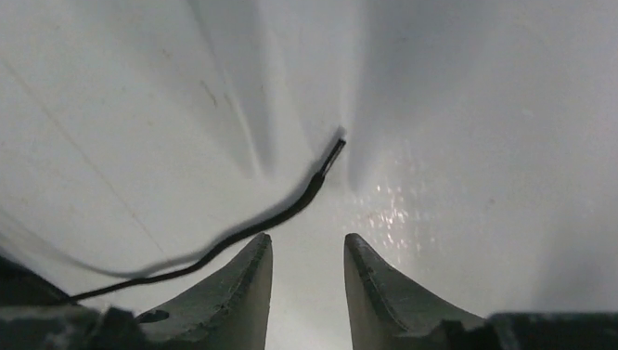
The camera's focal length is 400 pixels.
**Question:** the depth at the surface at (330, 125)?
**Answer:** ~5.3 inches

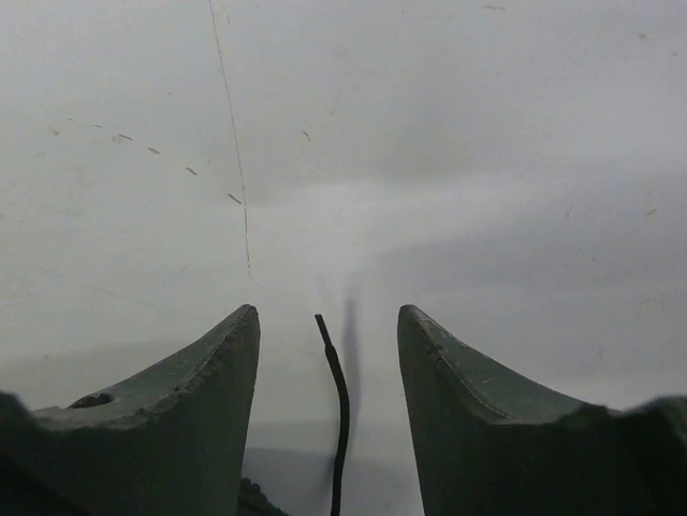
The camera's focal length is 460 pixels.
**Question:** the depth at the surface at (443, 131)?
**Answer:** ~7.5 inches

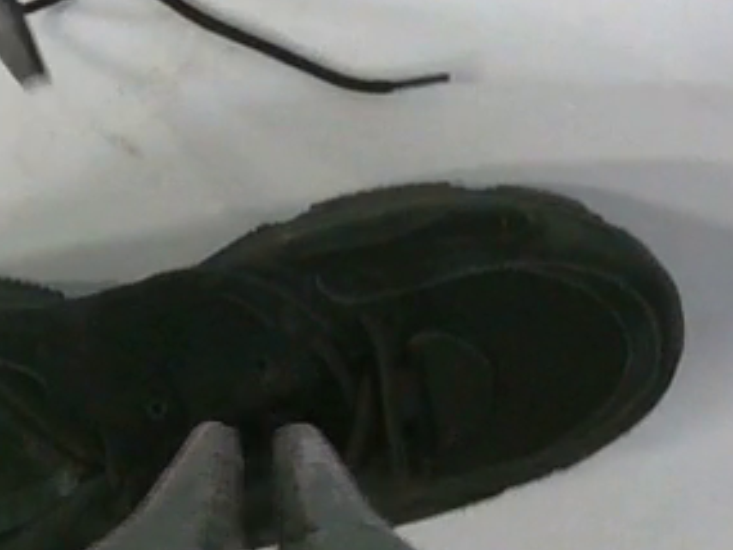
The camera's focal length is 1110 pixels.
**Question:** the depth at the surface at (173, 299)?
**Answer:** ~11.5 inches

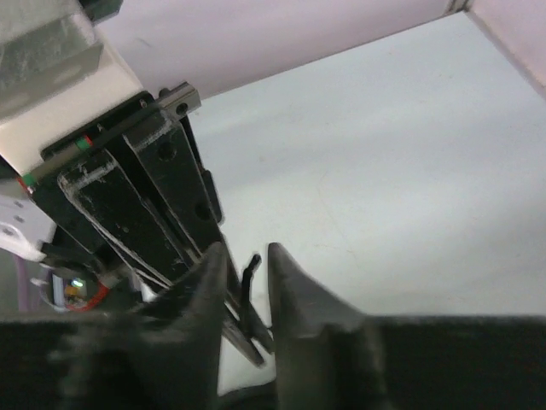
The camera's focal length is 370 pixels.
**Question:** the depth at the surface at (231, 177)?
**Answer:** ~24.0 inches

